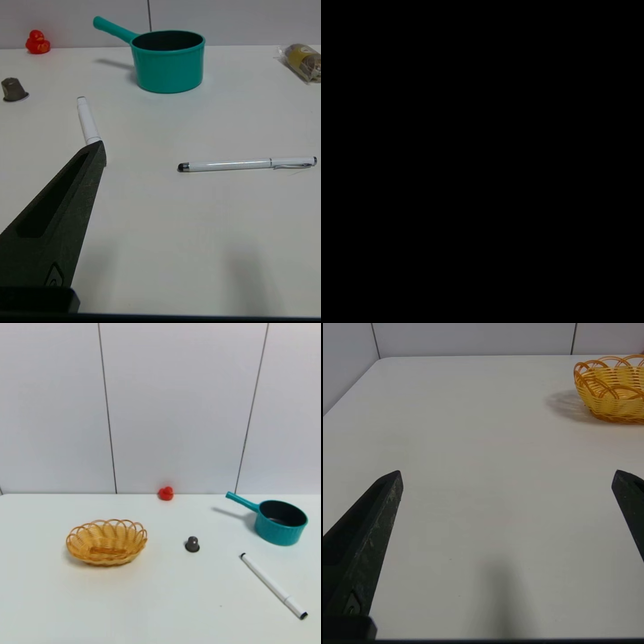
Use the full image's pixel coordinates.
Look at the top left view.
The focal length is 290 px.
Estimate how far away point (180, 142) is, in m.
0.347
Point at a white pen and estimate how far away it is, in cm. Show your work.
Location: (247, 164)
Opposite edges: (177, 168), (317, 161)
Span in pixels = √((317 - 177)² + (168 - 161)²) = 140 px
Actual span ≈ 14.6 cm
Distance = focal length · actual span / span in pixels = 290 · 14.6 / 140 = 30.2 cm
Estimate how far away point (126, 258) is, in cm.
22.6
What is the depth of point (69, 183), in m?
0.093
